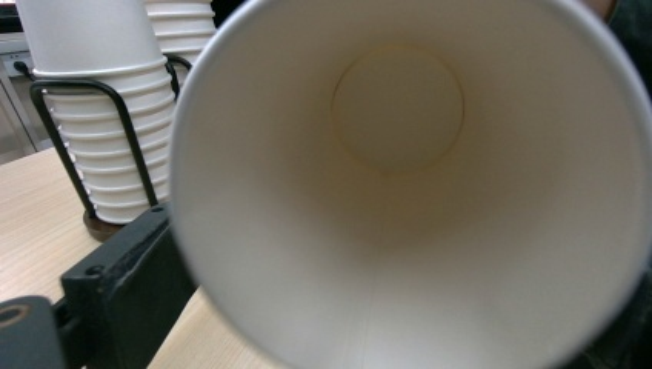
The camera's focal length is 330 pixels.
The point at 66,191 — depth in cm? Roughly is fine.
36 centimeters
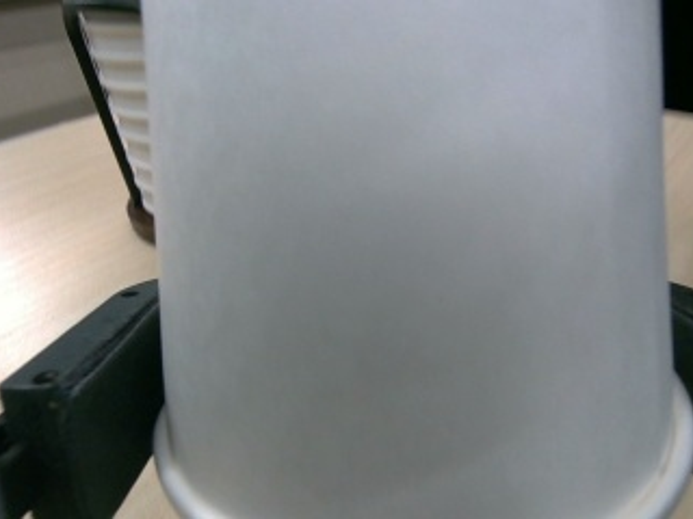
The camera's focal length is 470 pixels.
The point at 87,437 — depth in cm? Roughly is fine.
6 centimeters
